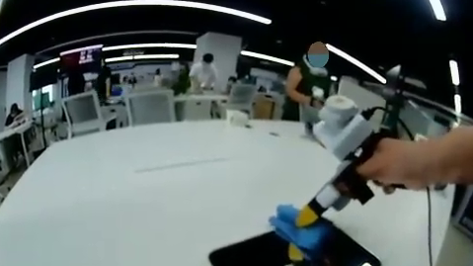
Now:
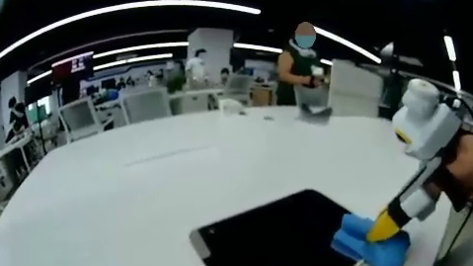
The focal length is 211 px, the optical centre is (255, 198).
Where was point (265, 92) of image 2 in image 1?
[268, 103]
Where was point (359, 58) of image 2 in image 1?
[364, 76]
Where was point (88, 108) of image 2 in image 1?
[93, 102]
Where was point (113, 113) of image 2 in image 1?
[116, 109]
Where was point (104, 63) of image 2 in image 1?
[111, 57]
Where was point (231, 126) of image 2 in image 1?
[238, 139]
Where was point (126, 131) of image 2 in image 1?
[131, 132]
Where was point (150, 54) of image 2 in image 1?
[157, 53]
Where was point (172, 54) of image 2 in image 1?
[178, 55]
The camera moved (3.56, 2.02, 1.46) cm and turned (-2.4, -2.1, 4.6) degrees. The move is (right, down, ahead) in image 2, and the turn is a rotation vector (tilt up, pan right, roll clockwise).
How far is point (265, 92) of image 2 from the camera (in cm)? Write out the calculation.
Match in image 1: (268, 103)
Lens distortion: too large to triangulate
Depth ≈ 407.4 cm
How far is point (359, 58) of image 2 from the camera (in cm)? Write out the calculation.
Match in image 1: (364, 76)
Lens distortion: too large to triangulate
Depth ≈ 443.1 cm
